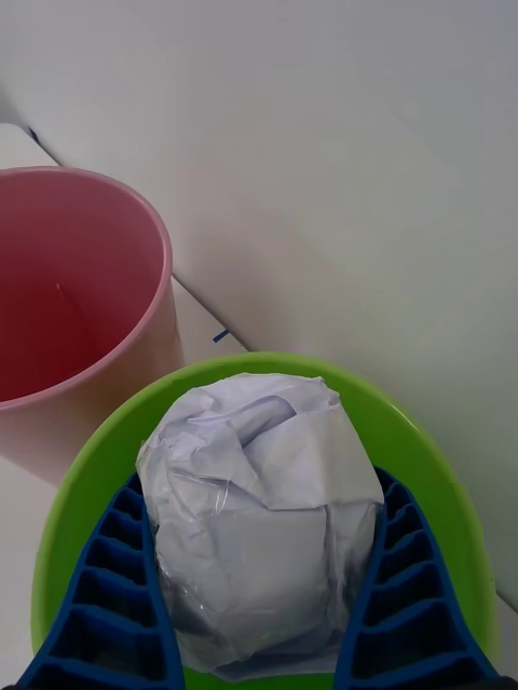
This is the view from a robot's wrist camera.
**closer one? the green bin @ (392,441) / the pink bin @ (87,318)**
The green bin.

